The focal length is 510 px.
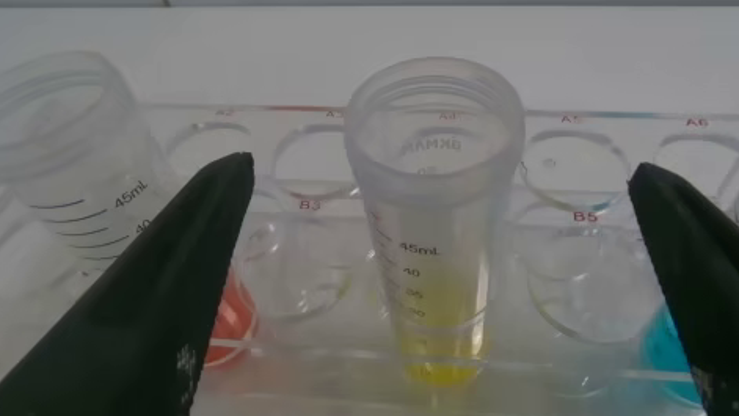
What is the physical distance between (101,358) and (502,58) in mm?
265

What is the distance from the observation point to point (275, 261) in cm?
16.1

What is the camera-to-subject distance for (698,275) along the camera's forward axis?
0.088 meters

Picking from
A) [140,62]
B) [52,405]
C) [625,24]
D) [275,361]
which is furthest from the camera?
[140,62]

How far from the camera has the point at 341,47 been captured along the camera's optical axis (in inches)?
12.11

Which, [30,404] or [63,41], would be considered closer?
[30,404]

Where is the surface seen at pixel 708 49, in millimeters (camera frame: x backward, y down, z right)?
(-273, -89, 191)

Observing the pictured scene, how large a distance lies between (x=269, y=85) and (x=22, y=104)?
0.198 metres

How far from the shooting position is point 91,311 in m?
0.077

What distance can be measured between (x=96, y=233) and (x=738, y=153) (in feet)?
0.854

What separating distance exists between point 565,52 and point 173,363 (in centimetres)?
27.3

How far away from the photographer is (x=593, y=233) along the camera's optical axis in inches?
7.38

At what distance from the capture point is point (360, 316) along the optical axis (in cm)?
17.7

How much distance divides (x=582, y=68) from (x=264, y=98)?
7.01 inches

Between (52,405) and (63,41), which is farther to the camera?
(63,41)

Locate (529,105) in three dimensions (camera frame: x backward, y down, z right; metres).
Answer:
(-0.261, -0.053, 0.084)

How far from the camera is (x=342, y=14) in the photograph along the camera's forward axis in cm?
32.8

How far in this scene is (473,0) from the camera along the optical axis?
1.045 ft

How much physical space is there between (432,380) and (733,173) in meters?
0.163

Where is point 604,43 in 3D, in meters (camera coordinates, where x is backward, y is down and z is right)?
(-0.286, -0.096, 0.137)

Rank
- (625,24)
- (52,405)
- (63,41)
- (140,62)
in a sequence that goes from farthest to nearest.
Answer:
1. (63,41)
2. (140,62)
3. (625,24)
4. (52,405)

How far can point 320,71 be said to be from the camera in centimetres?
29.6

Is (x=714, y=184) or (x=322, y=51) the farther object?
(x=322, y=51)
